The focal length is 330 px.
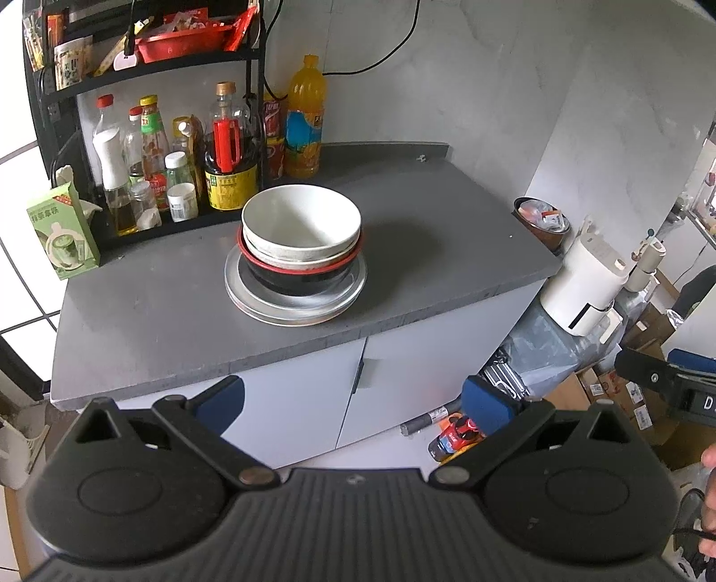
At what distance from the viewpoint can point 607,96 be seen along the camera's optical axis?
77.0 cm

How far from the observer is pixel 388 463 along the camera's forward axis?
1.050 meters

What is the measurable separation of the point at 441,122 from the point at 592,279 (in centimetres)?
61.6

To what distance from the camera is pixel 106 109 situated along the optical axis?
42.4cm

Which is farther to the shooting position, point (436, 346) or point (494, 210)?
point (494, 210)

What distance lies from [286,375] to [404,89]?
73.8 cm

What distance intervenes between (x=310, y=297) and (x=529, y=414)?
366 mm

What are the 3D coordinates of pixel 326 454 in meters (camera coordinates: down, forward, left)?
(0.530, 1.040, 0.095)

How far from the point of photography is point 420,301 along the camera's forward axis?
0.521 meters

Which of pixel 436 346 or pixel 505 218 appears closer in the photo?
pixel 436 346

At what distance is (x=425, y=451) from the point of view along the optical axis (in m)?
1.096

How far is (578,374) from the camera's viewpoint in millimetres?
861

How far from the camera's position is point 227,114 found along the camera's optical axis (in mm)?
469

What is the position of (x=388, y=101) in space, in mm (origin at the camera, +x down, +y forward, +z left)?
(-503, 750, -88)

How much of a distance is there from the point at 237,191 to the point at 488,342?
689mm

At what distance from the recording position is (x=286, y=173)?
28.83 inches

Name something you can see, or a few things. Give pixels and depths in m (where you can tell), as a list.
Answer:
- grey counter [170,314]: 0.436 m
- white bowl [300,224]: 0.481 m
- green carton [62,237]
